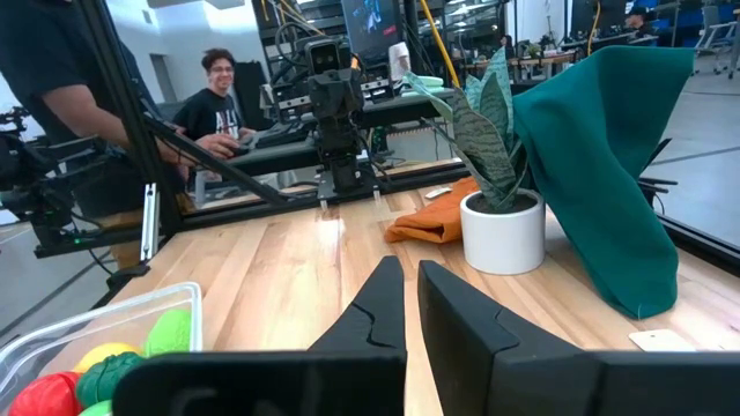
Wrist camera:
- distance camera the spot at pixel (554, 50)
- 169.9in
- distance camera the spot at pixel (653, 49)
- 13.6in
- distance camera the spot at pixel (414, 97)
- 42.5in
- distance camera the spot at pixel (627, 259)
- 14.2in
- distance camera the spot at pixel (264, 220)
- 29.8in
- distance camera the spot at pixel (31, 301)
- 104.6in
